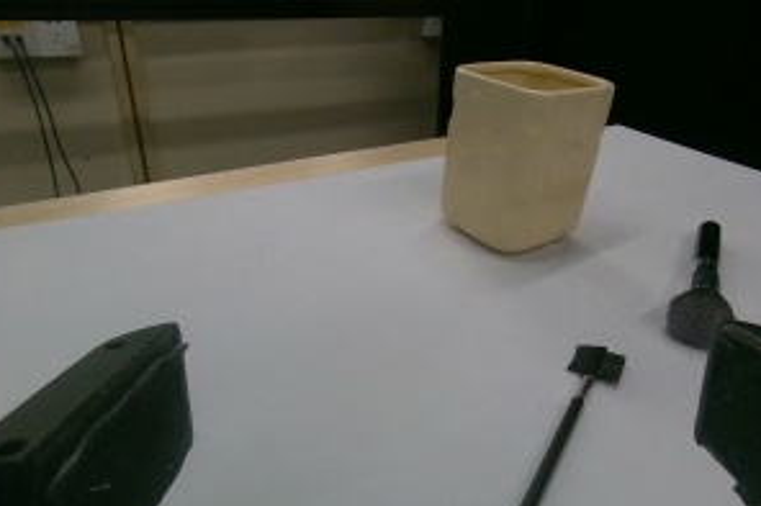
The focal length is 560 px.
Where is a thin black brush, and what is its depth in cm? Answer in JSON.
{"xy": [543, 484], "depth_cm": 21.7}
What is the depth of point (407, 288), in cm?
33.7
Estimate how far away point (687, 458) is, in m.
0.237
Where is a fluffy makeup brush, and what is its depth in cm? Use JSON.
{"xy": [703, 294], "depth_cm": 30.2}
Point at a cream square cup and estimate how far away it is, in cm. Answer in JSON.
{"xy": [525, 155], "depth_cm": 33.4}
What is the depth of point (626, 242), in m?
0.408
